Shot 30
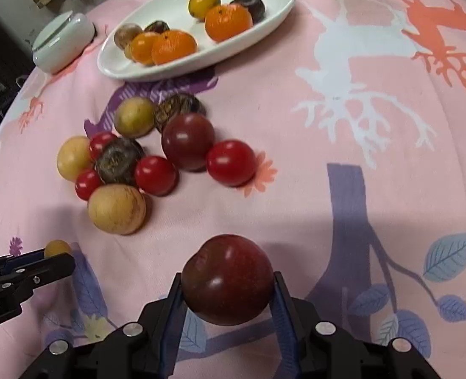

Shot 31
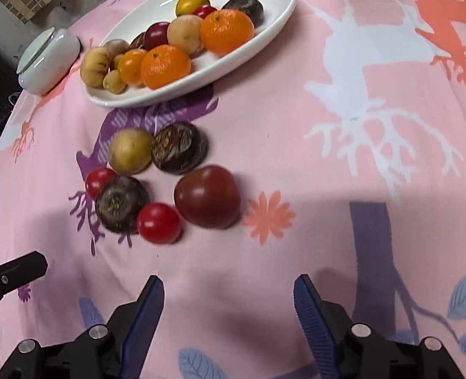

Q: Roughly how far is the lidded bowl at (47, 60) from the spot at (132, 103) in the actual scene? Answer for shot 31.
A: 31.1 cm
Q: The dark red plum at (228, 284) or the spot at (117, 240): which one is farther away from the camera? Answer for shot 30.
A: the spot at (117, 240)
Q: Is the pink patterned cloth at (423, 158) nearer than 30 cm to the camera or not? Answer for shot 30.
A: yes
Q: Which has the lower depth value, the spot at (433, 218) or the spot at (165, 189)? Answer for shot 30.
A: the spot at (433, 218)
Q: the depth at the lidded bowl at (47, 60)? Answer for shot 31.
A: 32.3 cm
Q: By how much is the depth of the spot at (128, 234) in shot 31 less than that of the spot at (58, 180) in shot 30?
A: 5.7 cm
